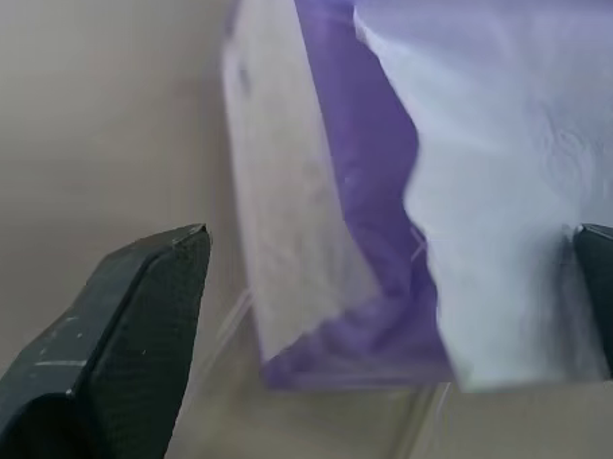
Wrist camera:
i need the depth for the white tissue sheet at column 547, row 234 -> The camera is 96 mm from the white tissue sheet at column 547, row 234.
Need to know the nearer one: pixel column 384, row 51 or pixel column 206, row 160. -> pixel column 384, row 51
Which has the lower depth value, pixel column 579, row 343 or pixel column 284, row 436? -> Pixel column 579, row 343, I think.
Range to pixel column 267, row 280? -> Roughly 126 mm from the viewpoint.
distance camera pixel column 253, row 246 -> It's roughly 131 mm from the lens.
What distance is there between the white tissue sheet at column 547, row 234 and pixel column 253, row 246? -> approx 68 mm
